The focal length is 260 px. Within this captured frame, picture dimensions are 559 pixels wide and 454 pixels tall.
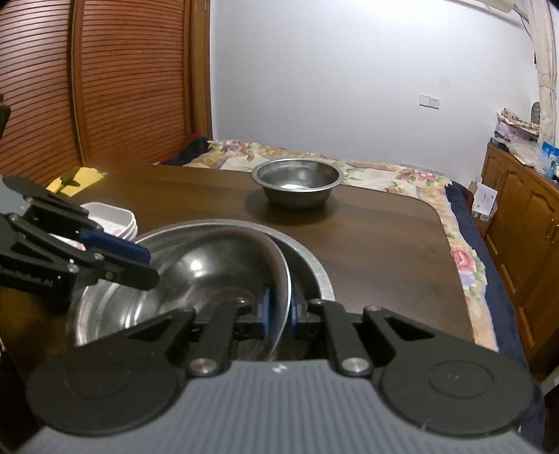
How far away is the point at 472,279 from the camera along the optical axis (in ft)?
1.973

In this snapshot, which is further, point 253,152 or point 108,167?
point 253,152

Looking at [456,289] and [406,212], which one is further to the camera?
[406,212]

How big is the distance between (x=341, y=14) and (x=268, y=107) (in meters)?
1.076

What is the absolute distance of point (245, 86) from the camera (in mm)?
2097

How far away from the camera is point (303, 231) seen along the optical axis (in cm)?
31.5

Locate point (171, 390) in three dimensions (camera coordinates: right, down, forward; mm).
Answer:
(-23, 34, 43)

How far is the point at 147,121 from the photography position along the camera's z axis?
42.27 inches

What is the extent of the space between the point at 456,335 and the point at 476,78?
7.366ft

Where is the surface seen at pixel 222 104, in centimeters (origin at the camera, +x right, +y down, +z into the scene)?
(-56.6, -121.0, 225.5)

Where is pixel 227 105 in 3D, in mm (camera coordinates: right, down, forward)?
(-511, -1183, 2251)

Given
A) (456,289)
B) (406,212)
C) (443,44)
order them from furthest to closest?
(443,44) → (406,212) → (456,289)

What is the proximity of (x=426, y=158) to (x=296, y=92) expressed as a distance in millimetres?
1223

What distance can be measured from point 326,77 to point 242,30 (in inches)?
35.87

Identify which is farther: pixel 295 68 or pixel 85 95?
pixel 295 68

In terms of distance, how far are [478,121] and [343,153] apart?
1.245 m

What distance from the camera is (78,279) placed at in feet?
0.346

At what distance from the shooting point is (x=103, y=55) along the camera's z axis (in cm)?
68.6

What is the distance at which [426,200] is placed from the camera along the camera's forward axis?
102.5 cm

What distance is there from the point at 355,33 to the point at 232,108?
1326 mm

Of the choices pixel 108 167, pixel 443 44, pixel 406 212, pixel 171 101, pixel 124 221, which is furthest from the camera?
pixel 443 44

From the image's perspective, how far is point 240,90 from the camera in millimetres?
2134

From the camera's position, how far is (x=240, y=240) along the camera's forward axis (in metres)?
0.184
